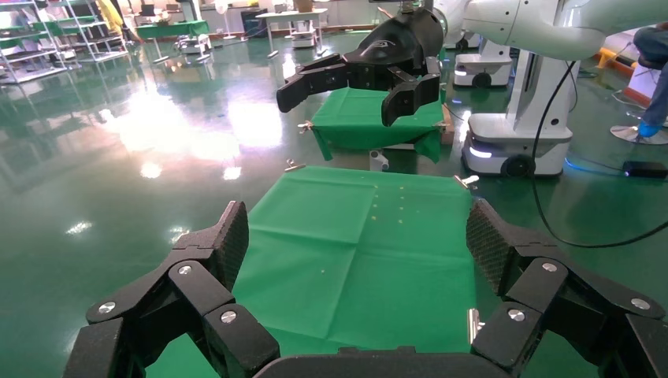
[INFO] closer: the spot at (502, 204) or the spot at (245, 114): The spot at (502, 204).
[INFO] the spot at (442, 342) camera distance: 0.6 meters.
[INFO] the spot at (124, 149) depth (from camera): 3.0 meters.
[INFO] distance from camera to the spot at (44, 193): 2.4 meters.
